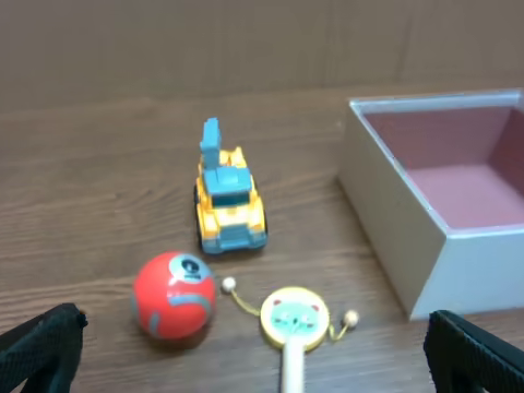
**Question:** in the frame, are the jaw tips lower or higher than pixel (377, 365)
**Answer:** higher

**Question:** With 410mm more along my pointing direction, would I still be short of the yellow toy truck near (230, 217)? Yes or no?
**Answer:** no

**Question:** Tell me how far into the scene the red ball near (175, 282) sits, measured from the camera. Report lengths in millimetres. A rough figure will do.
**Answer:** 232

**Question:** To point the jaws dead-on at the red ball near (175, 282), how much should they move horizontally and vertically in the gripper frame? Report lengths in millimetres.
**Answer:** 52 to the left / 80 down

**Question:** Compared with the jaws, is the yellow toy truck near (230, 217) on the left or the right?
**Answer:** left

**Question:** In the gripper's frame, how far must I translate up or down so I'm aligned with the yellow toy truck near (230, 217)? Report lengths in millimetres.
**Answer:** 74 down

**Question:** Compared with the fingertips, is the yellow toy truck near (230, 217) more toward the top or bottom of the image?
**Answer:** top

